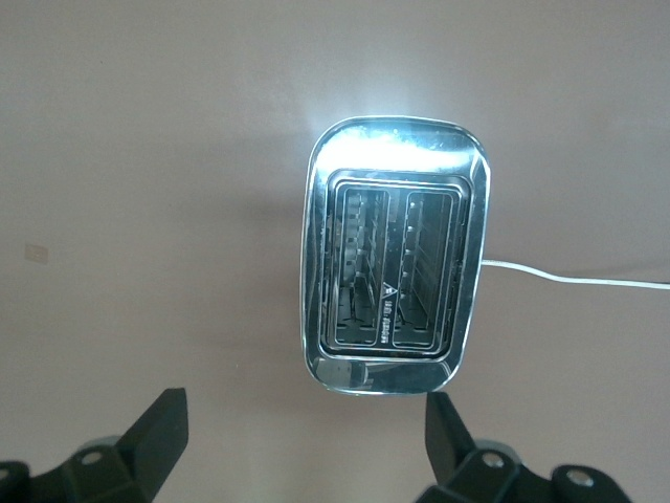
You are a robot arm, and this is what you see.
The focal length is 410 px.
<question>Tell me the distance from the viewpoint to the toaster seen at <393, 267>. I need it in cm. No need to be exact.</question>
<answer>35 centimeters.</answer>
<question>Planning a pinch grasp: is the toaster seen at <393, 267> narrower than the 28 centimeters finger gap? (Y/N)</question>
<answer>Y.</answer>
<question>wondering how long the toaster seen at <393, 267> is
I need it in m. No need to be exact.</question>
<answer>0.24 meters.</answer>
